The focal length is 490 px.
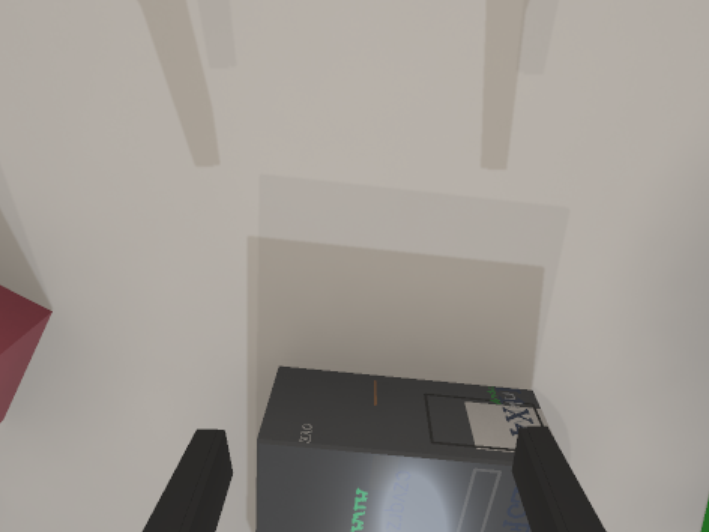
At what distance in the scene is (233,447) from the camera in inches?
6.81

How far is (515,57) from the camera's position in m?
0.118

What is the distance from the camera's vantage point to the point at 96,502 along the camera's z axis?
0.187 meters

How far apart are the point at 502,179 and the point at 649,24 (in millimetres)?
48

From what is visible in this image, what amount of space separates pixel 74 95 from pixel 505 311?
13.1 centimetres

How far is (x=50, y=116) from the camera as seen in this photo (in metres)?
0.129

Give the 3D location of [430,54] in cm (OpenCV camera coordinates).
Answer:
(1.9, -5.1, 11.9)

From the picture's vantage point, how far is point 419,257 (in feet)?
0.462

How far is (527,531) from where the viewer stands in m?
0.138

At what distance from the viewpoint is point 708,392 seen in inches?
6.14

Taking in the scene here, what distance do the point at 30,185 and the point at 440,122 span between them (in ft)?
0.366

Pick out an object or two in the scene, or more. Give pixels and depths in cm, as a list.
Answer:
- box [389, 505]: 13.5 cm

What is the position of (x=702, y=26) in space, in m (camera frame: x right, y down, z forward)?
(0.082, -0.056, 0.114)

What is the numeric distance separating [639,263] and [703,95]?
1.81 inches

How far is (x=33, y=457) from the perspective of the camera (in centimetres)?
17.9
